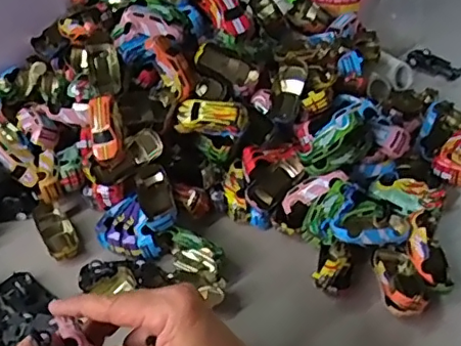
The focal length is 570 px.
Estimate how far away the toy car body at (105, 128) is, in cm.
49.9
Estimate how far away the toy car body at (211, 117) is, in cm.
52.5
